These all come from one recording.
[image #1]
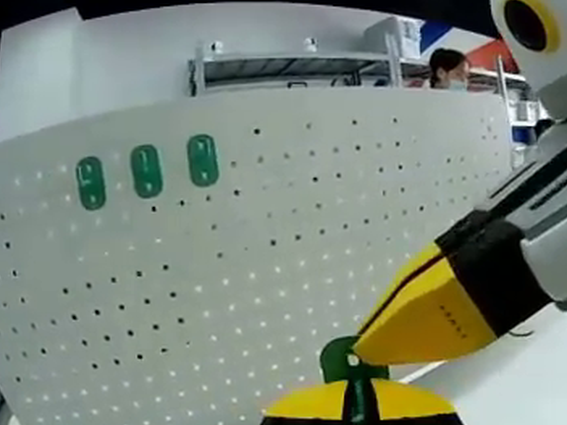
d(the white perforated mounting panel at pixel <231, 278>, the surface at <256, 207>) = 6.9 cm.
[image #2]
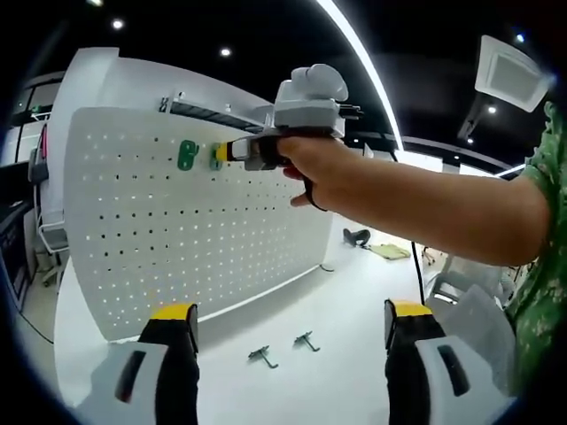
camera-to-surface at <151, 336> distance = 5.6 cm.
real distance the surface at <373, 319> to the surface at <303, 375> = 25.3 cm.
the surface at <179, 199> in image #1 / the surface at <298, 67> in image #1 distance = 252.2 cm.
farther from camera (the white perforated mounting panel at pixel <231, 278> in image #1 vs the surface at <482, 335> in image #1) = The white perforated mounting panel at pixel <231, 278> in image #1.
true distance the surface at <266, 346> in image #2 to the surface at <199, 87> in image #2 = 311.7 cm.
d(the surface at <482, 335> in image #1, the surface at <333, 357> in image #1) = 5.5 cm.
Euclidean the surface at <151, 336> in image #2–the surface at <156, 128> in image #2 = 24.3 cm.
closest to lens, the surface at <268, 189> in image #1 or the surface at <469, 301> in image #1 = The surface at <469, 301> in image #1.
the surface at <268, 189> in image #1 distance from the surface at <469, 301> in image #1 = 24.7 cm.
